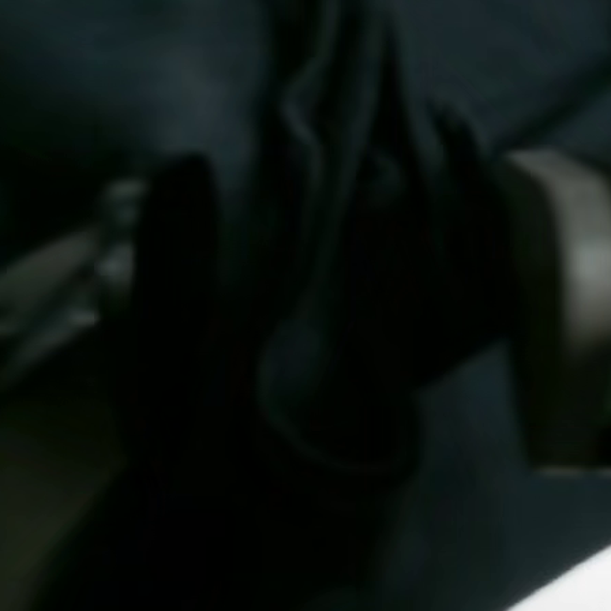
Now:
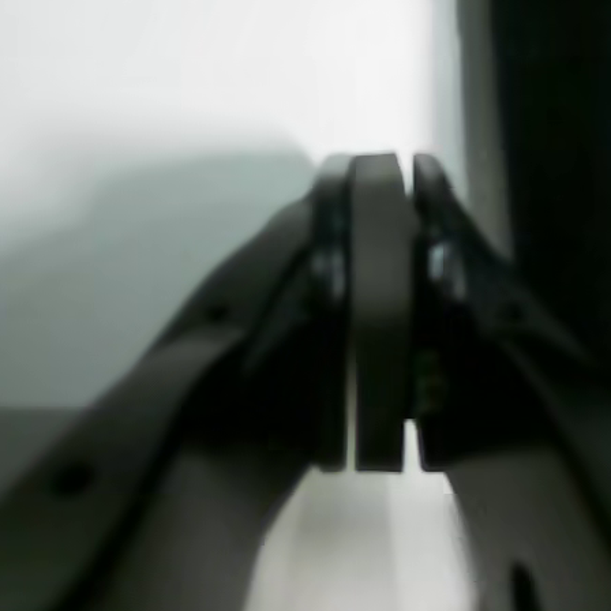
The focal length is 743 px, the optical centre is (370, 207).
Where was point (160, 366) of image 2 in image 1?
on the gripper
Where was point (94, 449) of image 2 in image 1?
on the gripper
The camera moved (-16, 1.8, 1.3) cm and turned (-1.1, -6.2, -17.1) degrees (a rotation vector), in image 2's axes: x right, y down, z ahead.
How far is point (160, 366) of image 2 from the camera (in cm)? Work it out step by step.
In image 1: it moves with the camera, so can't triangulate
Depth by eye ≈ 7.6 cm
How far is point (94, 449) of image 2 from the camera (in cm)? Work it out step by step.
In image 1: it moves with the camera, so can't triangulate
Depth by eye ≈ 6.6 cm
